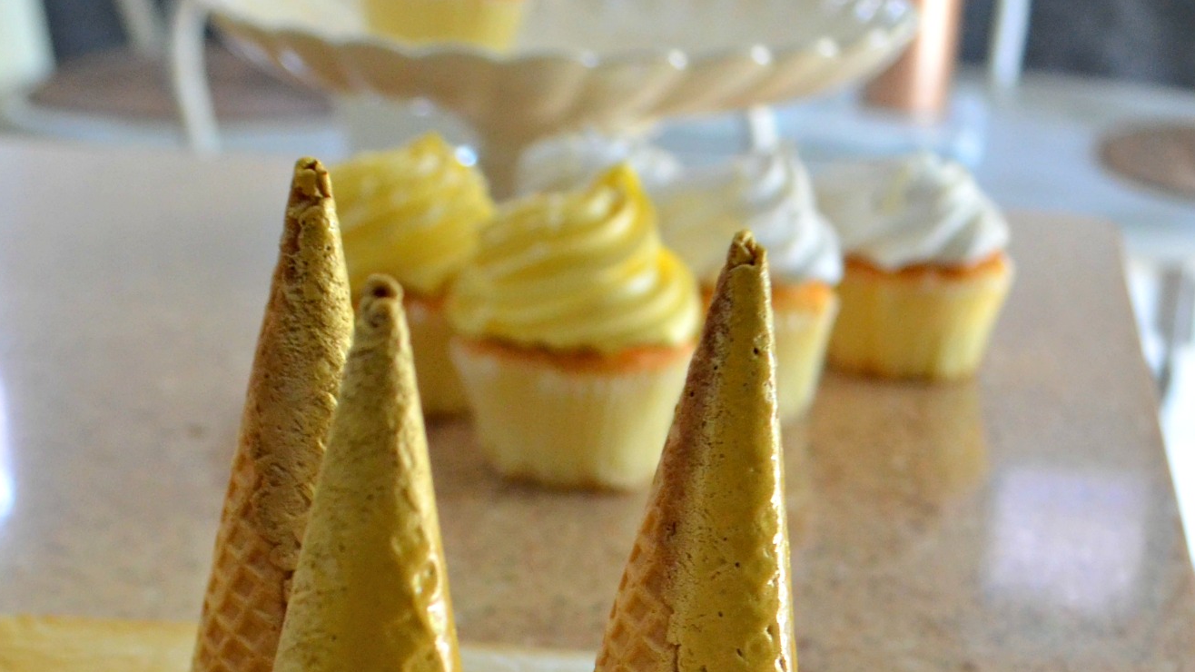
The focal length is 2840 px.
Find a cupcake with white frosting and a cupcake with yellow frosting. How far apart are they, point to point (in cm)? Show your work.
Cupcake with white frosting: pixel (785, 243), depth ≈ 72.5 cm
Cupcake with yellow frosting: pixel (575, 336), depth ≈ 67.9 cm
Difference in the image plane ≈ 6.4 cm
Depth difference = 72.5 - 67.9 = 4.6 cm
Distance = √(difference in the image plane² + depth difference²) = √(6.4² + 4.6²) = 7.9 cm
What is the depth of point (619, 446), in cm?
69.7
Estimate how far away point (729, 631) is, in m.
0.442
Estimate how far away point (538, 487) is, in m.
0.713
